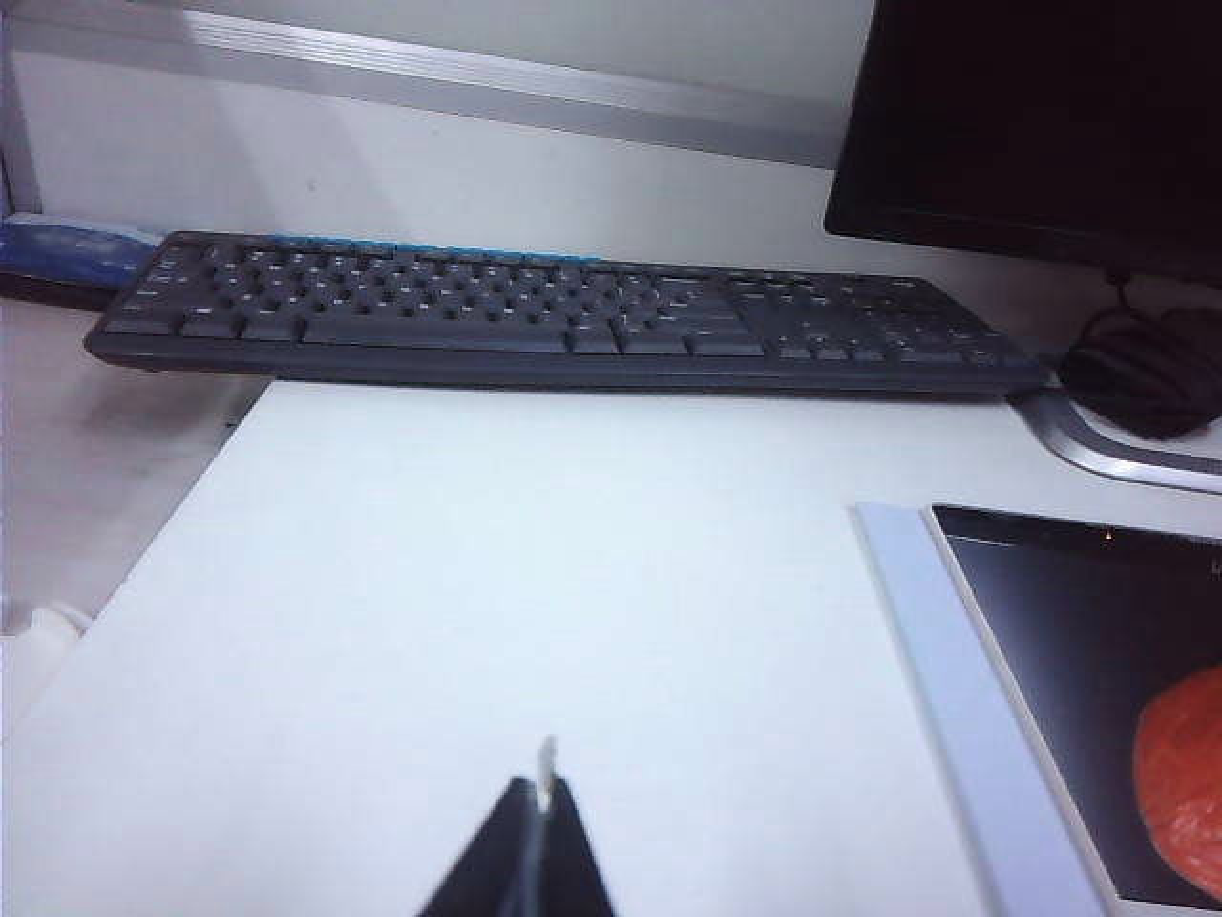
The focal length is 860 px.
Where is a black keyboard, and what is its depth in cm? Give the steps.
Pixel: (226, 304)
Edge pixels: (118, 297), (1027, 355)
Size in pixels = sqrt((1027 - 118)^2 + (355 - 297)^2) = 911 px
Real size: about 43.2 cm
Distance from the camera = focal length * real size / size in pixels = 860 * 43.2 / 911 = 40.8 cm
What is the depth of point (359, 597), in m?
0.262
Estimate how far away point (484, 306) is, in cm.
41.2
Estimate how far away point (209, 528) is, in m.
0.278
